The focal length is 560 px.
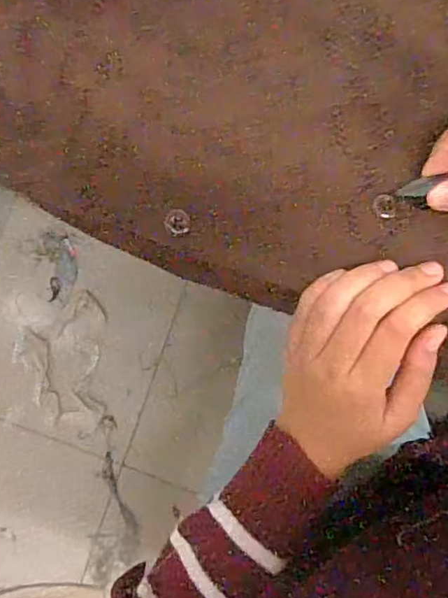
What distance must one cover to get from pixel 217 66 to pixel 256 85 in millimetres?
24

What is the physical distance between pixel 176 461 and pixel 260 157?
2.720 ft

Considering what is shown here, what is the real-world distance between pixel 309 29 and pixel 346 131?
5.8 cm

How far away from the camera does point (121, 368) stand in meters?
1.04

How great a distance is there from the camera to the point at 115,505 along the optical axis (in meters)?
1.02

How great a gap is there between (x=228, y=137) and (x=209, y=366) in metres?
0.78

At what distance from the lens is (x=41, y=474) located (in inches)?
40.77

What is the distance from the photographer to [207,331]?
41.12 inches

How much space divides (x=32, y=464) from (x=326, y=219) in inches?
36.00

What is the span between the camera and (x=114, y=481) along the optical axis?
102.2cm

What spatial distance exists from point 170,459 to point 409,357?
2.648ft

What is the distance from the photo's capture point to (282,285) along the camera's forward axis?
0.30 metres

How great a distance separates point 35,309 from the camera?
105.8 cm

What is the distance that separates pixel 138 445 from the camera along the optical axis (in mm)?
1026

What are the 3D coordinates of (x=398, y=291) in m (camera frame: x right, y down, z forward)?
(0.085, -0.004, 0.272)

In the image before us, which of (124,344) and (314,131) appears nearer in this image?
(314,131)

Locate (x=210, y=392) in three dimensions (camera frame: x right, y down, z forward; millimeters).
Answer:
(-24, 171, 1043)

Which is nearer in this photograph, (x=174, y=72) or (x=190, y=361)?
(x=174, y=72)

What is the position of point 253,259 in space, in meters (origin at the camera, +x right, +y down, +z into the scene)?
(0.016, -0.022, 0.301)

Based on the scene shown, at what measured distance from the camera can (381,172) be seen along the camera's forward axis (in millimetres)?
293
